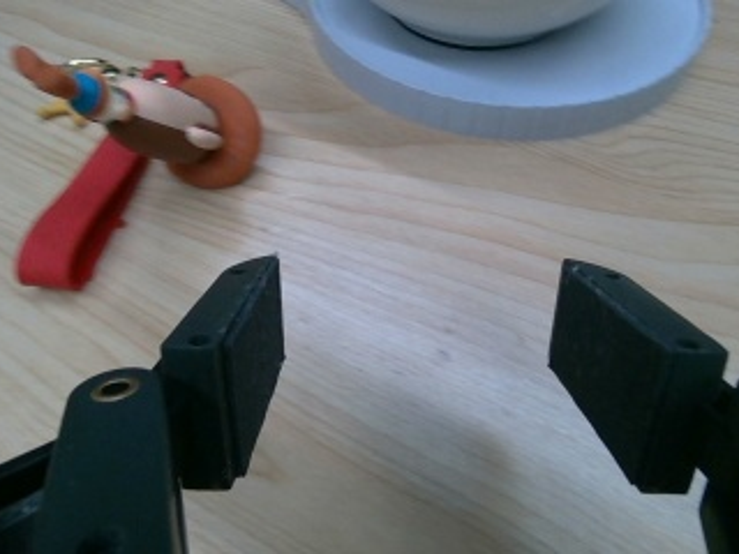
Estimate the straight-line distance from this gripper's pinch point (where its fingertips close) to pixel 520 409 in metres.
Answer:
0.045

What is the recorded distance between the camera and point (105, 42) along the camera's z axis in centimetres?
22.4

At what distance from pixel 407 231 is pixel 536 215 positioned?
43 millimetres

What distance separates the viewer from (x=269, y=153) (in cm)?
18.4

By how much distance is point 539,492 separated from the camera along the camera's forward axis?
0.120m

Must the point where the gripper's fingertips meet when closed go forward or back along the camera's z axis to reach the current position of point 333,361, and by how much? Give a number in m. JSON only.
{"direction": "forward", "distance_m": 0.027}

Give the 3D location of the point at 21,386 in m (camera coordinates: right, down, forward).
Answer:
(-0.095, 0.030, 0.139)

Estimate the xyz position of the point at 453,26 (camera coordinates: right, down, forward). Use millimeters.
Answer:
(29, -86, 170)

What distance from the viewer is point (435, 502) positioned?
0.120m

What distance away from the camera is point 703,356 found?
6.5 centimetres

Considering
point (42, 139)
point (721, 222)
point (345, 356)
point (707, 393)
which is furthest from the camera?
point (42, 139)

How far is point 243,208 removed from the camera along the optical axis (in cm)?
17.0

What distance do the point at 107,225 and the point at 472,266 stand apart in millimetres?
120

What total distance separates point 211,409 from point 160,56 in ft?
0.656

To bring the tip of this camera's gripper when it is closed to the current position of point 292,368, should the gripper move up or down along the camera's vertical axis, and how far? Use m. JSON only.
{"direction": "down", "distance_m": 0.019}

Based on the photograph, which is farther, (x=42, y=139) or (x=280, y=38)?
(x=280, y=38)

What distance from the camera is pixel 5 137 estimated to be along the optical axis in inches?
7.58

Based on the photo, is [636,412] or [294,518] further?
[294,518]

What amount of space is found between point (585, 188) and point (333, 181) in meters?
0.087

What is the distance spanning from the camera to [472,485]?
4.77 inches

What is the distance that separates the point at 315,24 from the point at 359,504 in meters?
0.184

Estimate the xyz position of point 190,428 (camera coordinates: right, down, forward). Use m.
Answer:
(-0.024, 0.021, 0.069)

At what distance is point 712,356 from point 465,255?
0.095 meters

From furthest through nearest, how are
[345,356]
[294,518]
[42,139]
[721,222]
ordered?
[42,139], [721,222], [345,356], [294,518]

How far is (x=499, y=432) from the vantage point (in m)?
0.128

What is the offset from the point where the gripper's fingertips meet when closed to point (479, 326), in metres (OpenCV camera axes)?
(0.021, 0.008, 0.032)

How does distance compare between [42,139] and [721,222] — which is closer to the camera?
[721,222]
